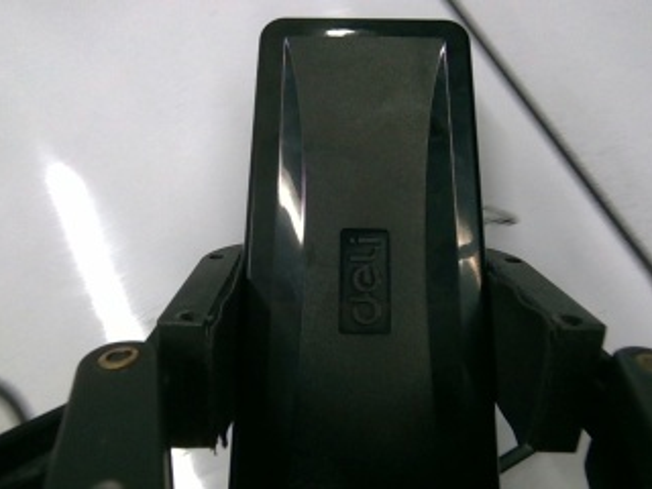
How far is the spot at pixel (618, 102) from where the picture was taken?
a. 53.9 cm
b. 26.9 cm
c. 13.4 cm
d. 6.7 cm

c

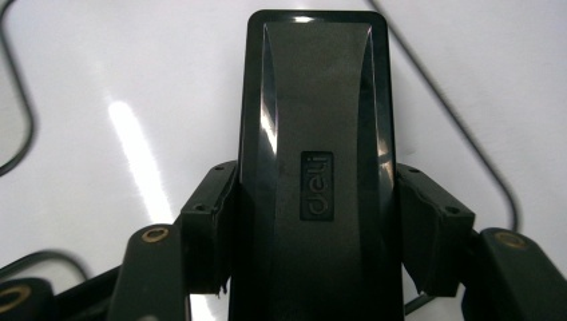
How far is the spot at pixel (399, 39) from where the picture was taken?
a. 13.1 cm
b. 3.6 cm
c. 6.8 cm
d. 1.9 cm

a

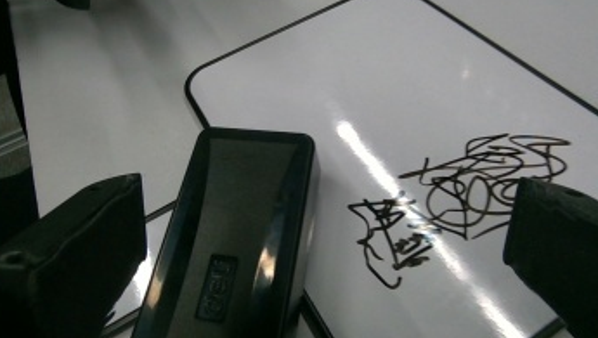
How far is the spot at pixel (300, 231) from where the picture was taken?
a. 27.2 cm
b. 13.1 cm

b

